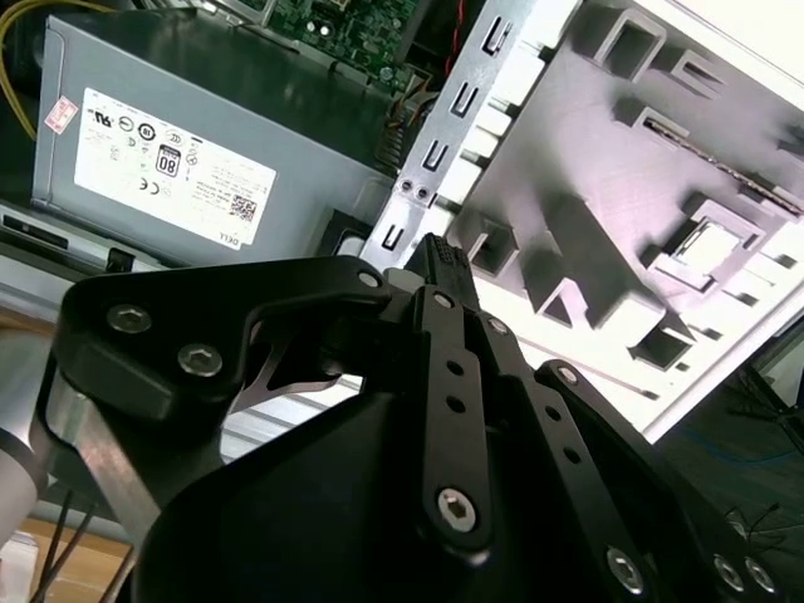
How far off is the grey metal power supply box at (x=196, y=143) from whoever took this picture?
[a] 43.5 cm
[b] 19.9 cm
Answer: [b] 19.9 cm
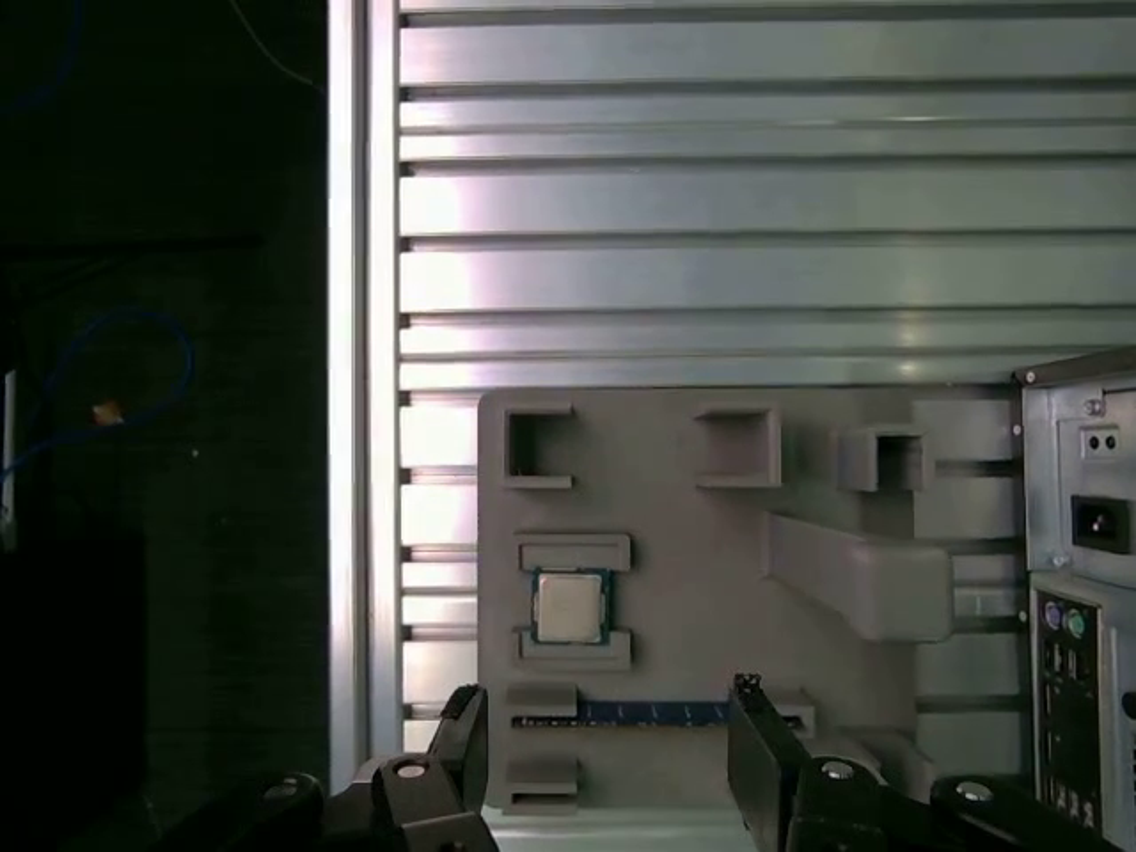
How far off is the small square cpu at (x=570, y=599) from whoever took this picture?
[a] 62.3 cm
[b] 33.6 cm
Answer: [b] 33.6 cm
